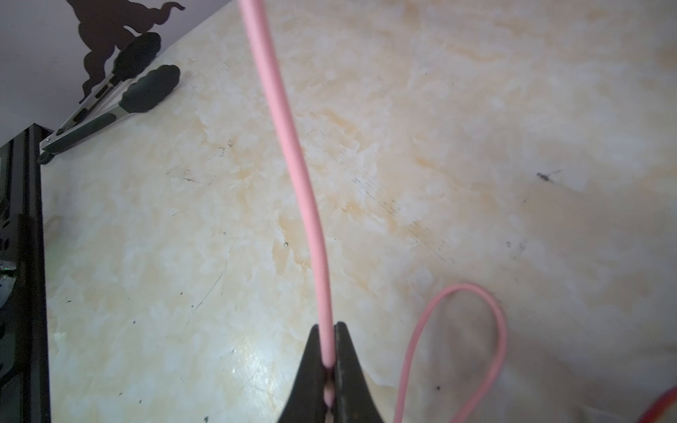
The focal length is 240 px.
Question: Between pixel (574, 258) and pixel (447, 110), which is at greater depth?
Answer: Pixel (447, 110).

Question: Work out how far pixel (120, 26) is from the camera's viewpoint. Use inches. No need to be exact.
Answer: 16 in.

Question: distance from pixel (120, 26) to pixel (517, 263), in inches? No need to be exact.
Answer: 25 in.

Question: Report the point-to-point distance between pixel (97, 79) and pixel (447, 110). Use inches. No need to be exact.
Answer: 23 in.

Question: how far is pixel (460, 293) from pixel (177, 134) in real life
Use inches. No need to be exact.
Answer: 14 in.

